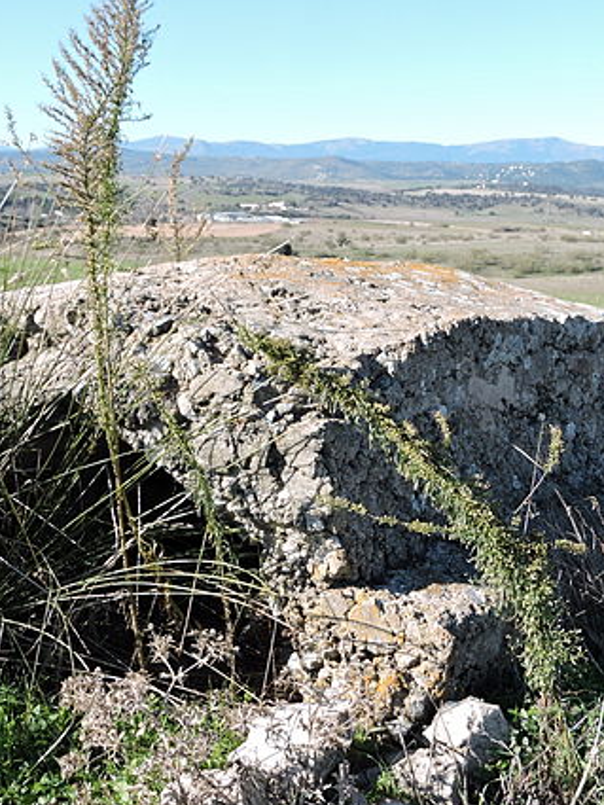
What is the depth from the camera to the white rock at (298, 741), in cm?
279.9
